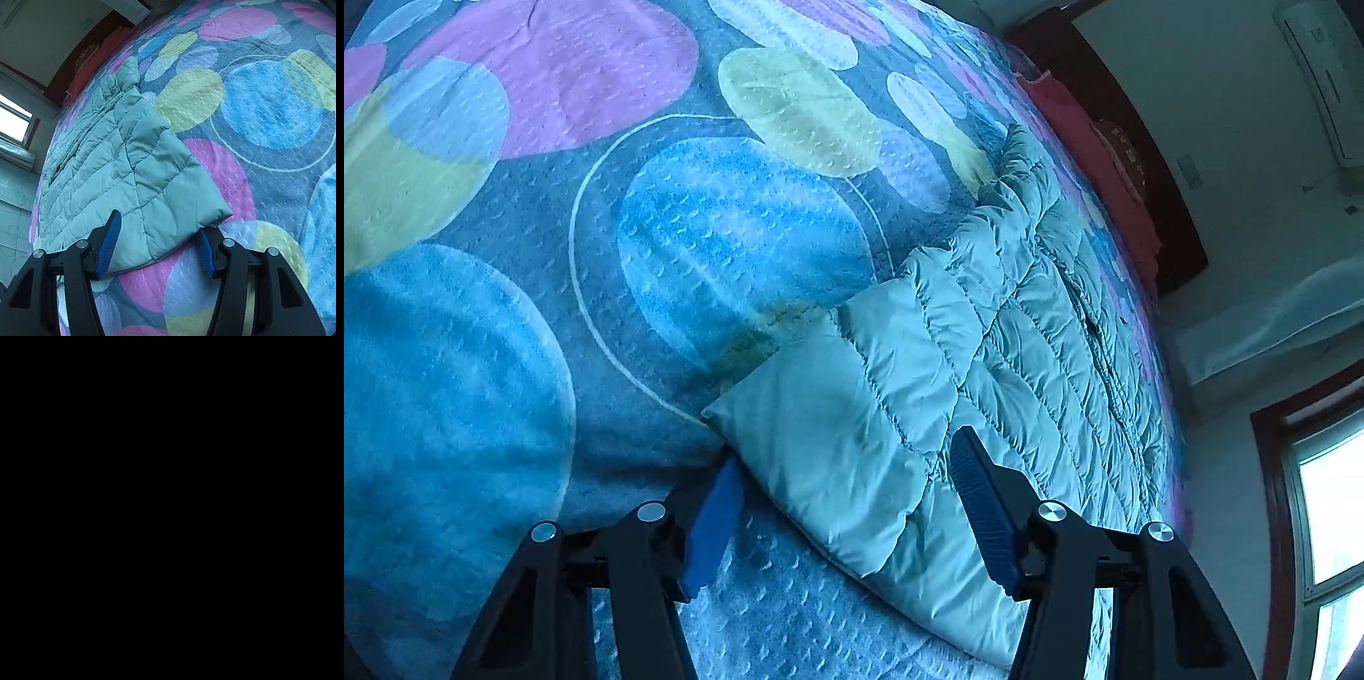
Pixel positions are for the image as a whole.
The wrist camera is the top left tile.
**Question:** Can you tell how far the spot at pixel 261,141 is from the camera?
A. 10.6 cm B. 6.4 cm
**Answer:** A

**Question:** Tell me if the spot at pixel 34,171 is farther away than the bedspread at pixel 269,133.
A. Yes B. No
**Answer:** A

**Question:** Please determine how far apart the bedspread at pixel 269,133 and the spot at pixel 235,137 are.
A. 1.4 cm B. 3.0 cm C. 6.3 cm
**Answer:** B

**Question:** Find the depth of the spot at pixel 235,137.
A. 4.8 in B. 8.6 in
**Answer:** A

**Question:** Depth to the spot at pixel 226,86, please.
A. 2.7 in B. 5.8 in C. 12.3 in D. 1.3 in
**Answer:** B

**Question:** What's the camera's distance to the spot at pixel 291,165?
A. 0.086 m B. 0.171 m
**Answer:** A

